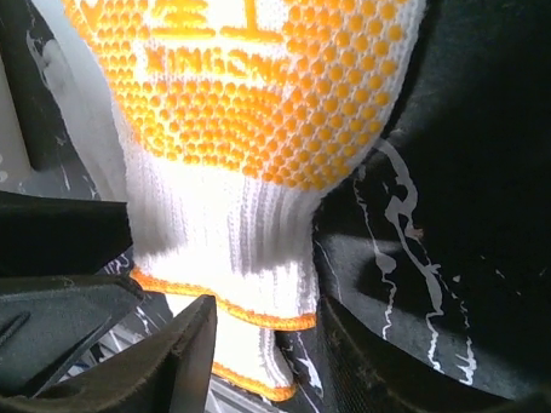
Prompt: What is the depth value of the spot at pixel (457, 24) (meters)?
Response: About 0.095 meters.

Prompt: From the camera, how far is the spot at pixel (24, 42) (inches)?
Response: 9.6 inches.

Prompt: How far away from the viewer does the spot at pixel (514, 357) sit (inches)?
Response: Estimated at 4.7 inches.

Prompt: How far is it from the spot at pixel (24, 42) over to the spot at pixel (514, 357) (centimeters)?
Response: Around 25.5 centimeters.

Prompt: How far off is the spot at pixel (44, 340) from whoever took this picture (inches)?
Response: Approximately 6.2 inches.

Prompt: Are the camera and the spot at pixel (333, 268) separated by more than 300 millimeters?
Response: No

